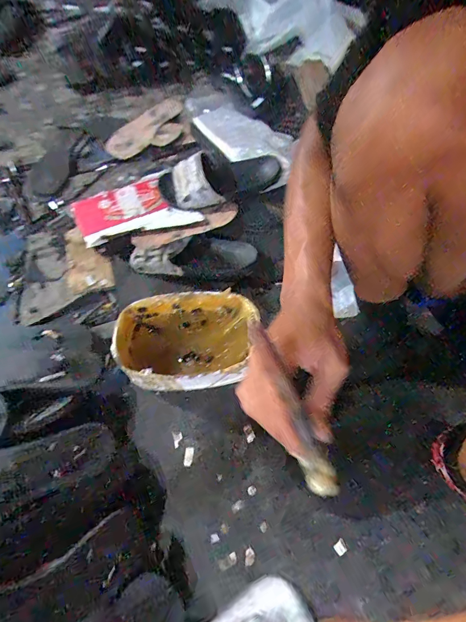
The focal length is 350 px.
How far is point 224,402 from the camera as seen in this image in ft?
1.707

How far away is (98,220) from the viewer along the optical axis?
27.66 inches

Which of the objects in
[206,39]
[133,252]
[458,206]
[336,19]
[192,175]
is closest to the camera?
[458,206]

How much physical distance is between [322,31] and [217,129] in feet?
1.684

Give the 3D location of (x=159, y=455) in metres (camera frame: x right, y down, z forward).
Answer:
(-0.101, 0.198, 0.487)

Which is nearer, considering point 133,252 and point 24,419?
point 24,419

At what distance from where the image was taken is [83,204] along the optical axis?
2.373 feet

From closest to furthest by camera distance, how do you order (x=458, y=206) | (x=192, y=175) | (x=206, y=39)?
(x=458, y=206)
(x=192, y=175)
(x=206, y=39)

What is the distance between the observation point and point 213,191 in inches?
27.15

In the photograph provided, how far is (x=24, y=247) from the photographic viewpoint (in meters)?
0.669

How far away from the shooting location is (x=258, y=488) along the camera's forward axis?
0.471m

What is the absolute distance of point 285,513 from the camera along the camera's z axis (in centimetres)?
45.4

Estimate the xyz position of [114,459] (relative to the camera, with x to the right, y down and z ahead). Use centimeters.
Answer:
(-15.8, 19.7, 47.0)

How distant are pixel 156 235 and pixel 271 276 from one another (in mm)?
214

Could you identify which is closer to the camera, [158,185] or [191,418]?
[191,418]

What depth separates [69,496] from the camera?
43.4 cm

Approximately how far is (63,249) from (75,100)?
328 mm

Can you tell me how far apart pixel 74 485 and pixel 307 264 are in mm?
389

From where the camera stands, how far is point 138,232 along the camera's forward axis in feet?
2.063

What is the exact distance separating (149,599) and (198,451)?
0.544 feet

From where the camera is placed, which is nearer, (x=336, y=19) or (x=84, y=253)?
(x=84, y=253)

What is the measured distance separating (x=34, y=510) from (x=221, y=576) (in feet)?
0.758

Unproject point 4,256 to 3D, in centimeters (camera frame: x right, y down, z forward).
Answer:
(-42.1, -10.1, 65.2)
